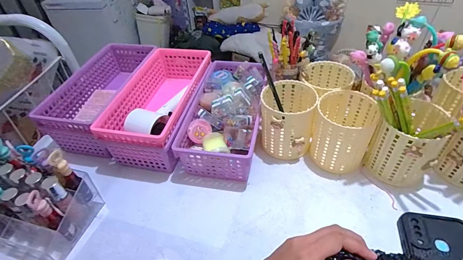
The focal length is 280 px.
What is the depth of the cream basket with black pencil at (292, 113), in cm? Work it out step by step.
Edge pixels: (262, 54), (265, 151)
Real size across the line of sight ≈ 15.6 cm
Size in the image = √((265 − 262)² + (151 − 54)²) = 97 px
Distance = focal length × real size ÷ size in the image = 280 × 15.6 ÷ 97 = 45.0 cm
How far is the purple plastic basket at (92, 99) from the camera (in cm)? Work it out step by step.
Edge pixels: (115, 43), (69, 152)
Real size across the line of sight ≈ 22.7 cm
Size in the image = √((115 − 69)² + (152 − 43)²) = 118 px
Distance = focal length × real size ÷ size in the image = 280 × 22.7 ÷ 118 = 53.9 cm
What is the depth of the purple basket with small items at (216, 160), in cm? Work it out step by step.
Edge pixels: (217, 61), (217, 178)
Real size across the line of sight ≈ 20.6 cm
Size in the image = 178 − 61 = 117 px
Distance = focal length × real size ÷ size in the image = 280 × 20.6 ÷ 117 = 49.3 cm
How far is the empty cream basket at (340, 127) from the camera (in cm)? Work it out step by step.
Edge pixels: (344, 90), (344, 174)
Real size across the line of sight ≈ 12.9 cm
Size in the image = 174 − 90 = 84 px
Distance = focal length × real size ÷ size in the image = 280 × 12.9 ÷ 84 = 43.0 cm
